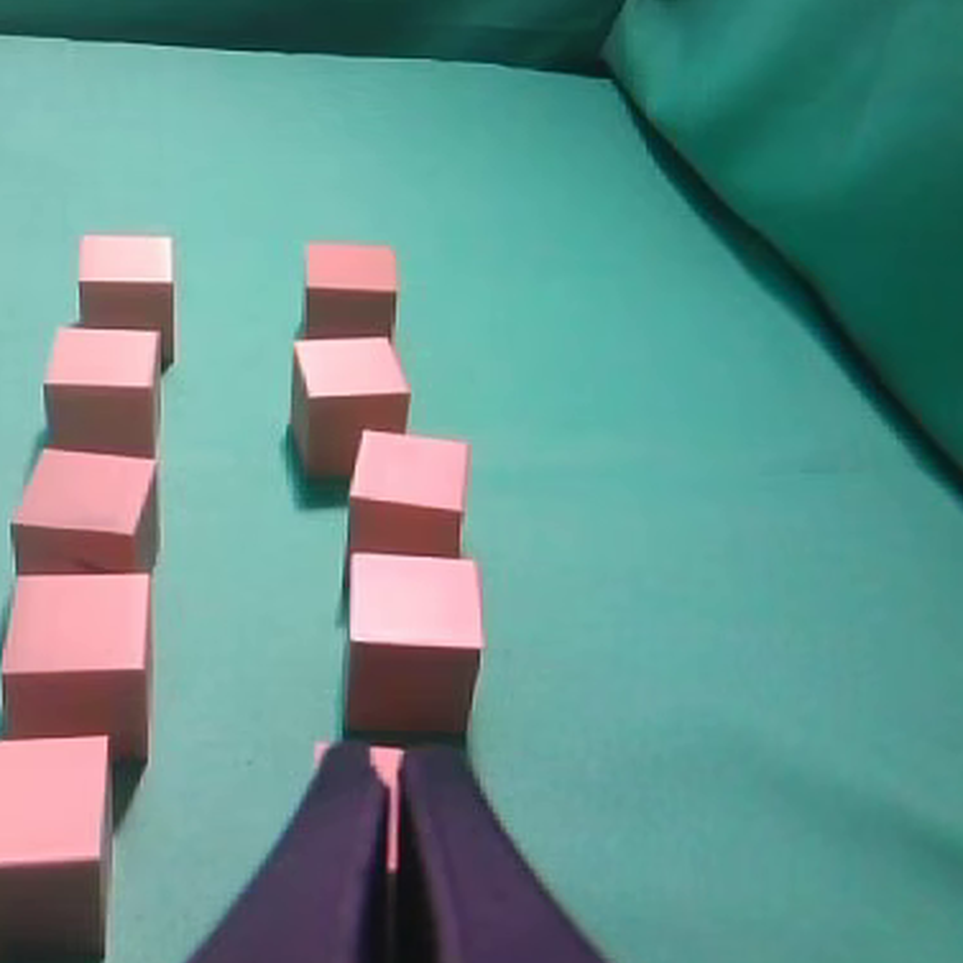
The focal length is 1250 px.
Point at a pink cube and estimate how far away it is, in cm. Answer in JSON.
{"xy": [19, 864], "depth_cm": 22.1}
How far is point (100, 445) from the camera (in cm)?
35.7
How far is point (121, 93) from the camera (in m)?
0.584
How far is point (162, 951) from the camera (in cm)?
23.8
